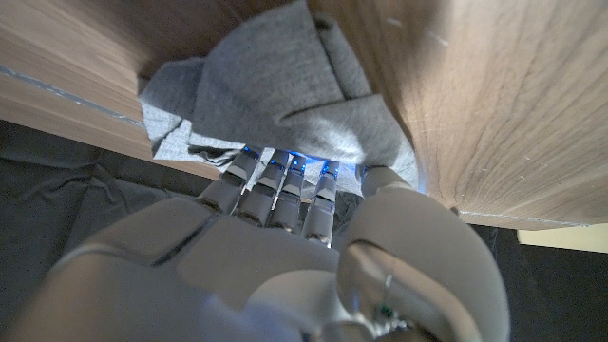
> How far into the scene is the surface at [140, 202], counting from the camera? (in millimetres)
Its depth is about 429mm.
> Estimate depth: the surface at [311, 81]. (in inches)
Its depth is about 3.1in.
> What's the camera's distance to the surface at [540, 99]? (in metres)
Estimated at 0.087m.
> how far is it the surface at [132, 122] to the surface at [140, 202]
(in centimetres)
About 28.5cm apart.
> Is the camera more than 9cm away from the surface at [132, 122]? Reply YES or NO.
YES.
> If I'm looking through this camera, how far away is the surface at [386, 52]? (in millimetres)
That's 78mm.
